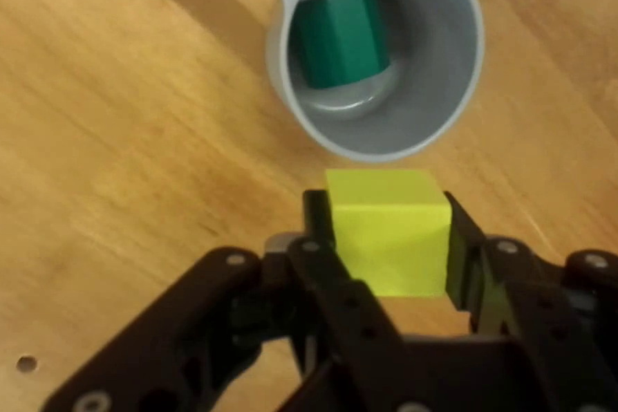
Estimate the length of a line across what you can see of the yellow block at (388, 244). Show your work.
Actual span: about 4.0 cm
Endpoints: (388, 170), (388, 296)
Span in pixels = 296 - 170 = 126 px
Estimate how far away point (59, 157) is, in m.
0.234
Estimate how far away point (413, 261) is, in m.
0.148
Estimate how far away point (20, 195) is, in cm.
23.3
